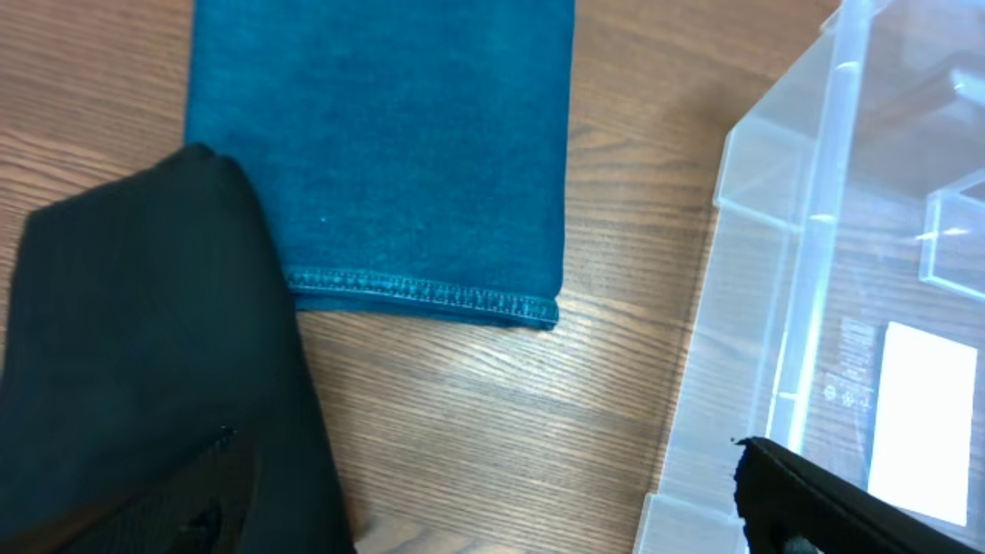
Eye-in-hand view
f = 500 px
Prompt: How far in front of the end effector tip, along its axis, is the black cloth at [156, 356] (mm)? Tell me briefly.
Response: 124 mm more.

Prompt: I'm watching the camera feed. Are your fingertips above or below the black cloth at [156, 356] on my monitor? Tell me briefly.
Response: The fingertips appear below the black cloth at [156, 356] in the image.

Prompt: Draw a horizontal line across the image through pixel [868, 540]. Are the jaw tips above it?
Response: Yes.

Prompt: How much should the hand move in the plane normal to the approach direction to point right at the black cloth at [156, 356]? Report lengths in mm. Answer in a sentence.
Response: The sideways and vertical offset from the gripper's axis to the black cloth at [156, 356] is 161 mm left and 65 mm down.

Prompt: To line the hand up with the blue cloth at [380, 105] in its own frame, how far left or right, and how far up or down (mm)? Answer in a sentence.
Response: The sideways and vertical offset from the gripper's axis to the blue cloth at [380, 105] is 64 mm left and 36 mm up.

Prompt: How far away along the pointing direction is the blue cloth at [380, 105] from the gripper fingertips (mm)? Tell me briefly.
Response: Approximately 227 mm.

